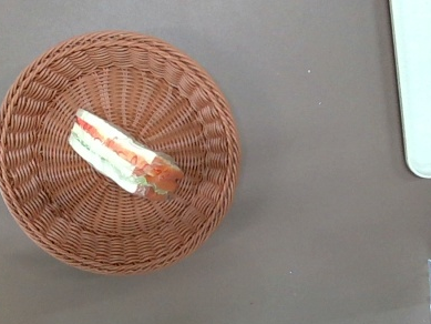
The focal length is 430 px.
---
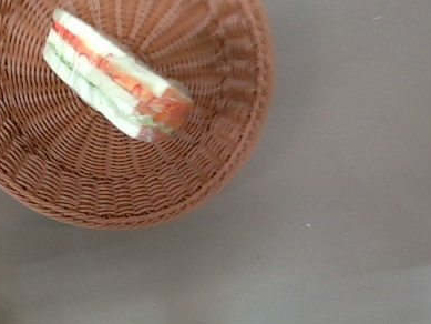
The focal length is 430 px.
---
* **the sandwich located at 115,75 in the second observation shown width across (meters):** 0.051
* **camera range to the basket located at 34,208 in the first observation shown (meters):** 0.548
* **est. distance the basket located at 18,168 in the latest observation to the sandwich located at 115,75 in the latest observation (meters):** 0.161
